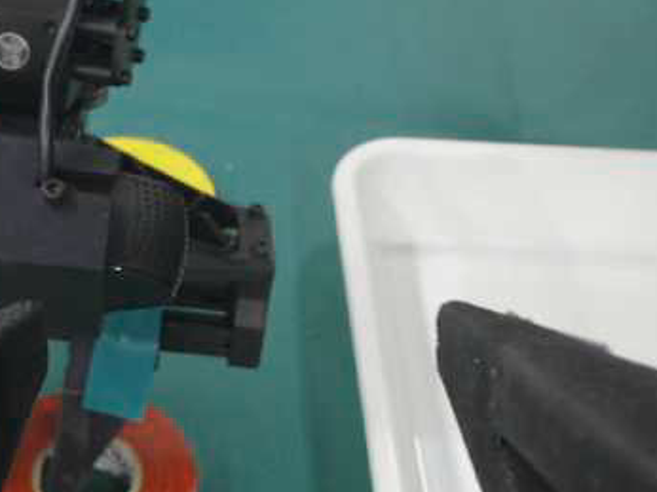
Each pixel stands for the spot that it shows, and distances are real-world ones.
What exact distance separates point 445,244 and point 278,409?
11.8cm

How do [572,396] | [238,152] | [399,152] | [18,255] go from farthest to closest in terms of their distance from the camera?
1. [238,152]
2. [399,152]
3. [18,255]
4. [572,396]

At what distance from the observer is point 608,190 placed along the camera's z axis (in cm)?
53.0

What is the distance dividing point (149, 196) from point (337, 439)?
19.2 cm

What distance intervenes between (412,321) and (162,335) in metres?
0.20

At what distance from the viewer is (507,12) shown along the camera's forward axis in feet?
2.20

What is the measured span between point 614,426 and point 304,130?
18.72 inches

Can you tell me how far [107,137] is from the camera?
0.54 m

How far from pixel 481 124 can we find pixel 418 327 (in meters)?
0.14

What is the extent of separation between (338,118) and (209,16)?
95 mm

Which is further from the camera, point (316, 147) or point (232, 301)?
point (316, 147)

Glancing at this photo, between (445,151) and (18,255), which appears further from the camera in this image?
(445,151)

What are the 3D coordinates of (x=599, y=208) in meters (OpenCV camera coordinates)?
(0.115, -0.016, 0.534)

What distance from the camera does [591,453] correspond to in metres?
0.10

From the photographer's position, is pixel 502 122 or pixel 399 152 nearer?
pixel 399 152

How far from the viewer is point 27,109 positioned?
0.30 metres

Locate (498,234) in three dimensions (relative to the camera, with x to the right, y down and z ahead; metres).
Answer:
(0.073, -0.005, 0.532)

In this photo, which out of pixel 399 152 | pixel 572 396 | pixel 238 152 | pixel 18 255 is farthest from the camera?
pixel 238 152

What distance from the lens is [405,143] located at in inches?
20.01

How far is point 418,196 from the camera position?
51.7 centimetres

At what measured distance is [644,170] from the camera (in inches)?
20.83

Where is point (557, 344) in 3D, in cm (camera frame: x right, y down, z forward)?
(2.4, 1.0, 12.9)

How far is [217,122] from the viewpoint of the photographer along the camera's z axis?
0.57m
